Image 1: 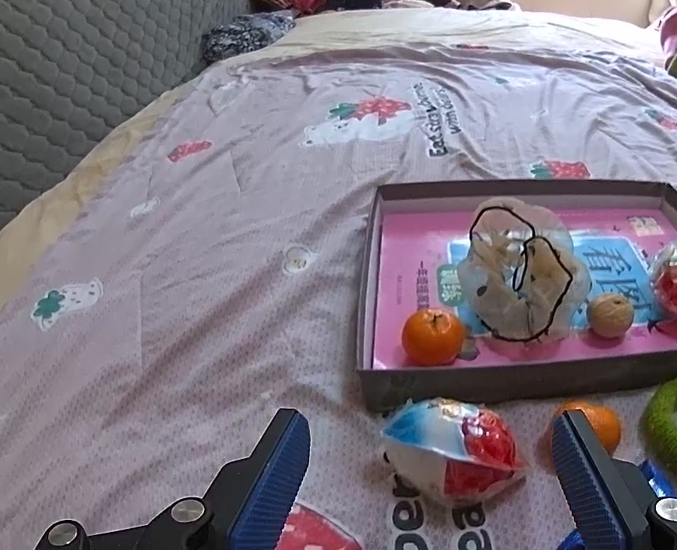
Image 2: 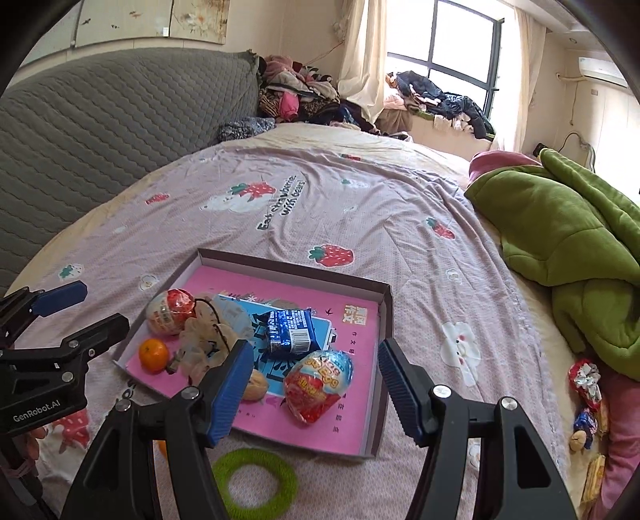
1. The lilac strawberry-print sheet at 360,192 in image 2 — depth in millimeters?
575
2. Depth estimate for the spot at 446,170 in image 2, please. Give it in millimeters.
917
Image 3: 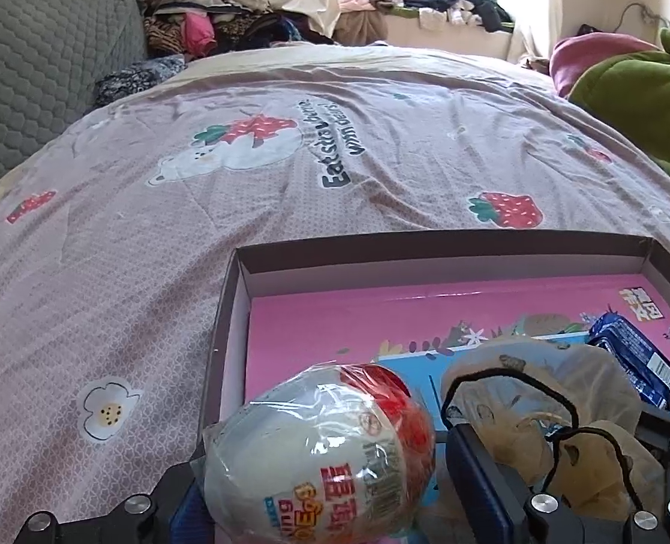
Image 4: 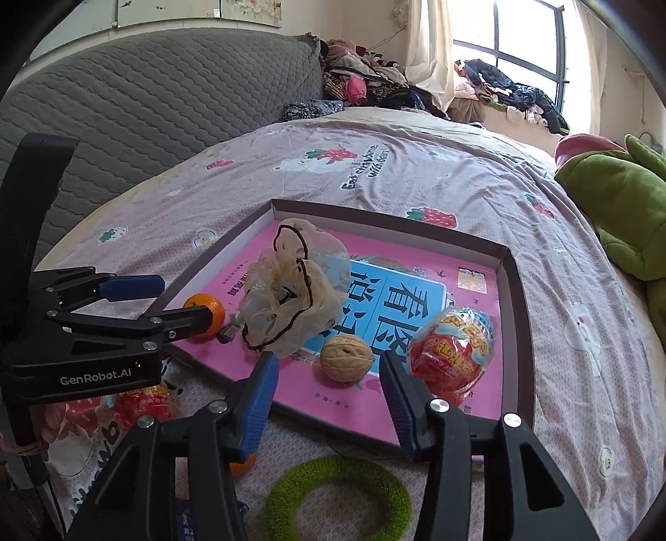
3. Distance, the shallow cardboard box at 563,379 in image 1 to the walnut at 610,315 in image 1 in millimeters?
59
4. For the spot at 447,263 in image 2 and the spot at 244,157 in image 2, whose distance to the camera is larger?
spot at 244,157 in image 2
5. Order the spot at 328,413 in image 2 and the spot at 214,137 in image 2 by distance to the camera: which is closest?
spot at 328,413 in image 2
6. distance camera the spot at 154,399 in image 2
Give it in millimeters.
202
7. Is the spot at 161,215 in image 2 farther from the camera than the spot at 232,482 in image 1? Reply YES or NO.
YES.
